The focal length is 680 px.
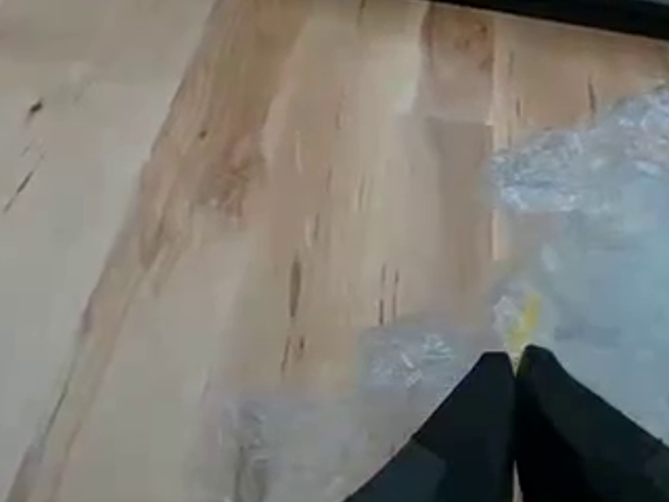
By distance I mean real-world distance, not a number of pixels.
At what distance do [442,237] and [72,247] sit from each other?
125mm

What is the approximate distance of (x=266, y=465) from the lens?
19.6 centimetres

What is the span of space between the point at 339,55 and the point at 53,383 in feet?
0.571

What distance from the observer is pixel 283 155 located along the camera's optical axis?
26.8 centimetres

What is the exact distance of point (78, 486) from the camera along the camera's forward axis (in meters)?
0.196

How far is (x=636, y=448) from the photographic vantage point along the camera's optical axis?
0.068 m

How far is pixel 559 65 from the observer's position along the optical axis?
11.91 inches

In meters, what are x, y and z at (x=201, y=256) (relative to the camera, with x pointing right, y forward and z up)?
(-0.043, 0.240, -0.002)

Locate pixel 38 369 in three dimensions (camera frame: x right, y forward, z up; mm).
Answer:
(-85, 217, -35)

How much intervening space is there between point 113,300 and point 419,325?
0.097m

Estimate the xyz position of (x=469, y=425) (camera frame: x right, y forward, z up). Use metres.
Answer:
(0.016, 0.078, -0.021)

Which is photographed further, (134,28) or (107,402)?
(134,28)

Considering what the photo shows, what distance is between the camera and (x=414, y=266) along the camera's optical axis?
23.8cm

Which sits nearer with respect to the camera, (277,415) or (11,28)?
(277,415)

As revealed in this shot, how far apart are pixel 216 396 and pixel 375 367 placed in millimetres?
48

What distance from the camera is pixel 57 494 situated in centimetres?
19.4

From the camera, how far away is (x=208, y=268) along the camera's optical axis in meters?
0.238

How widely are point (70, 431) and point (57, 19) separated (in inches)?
7.25

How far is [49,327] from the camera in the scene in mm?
225

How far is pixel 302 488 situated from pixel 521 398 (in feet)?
0.380

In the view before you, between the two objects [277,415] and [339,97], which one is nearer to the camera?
[277,415]
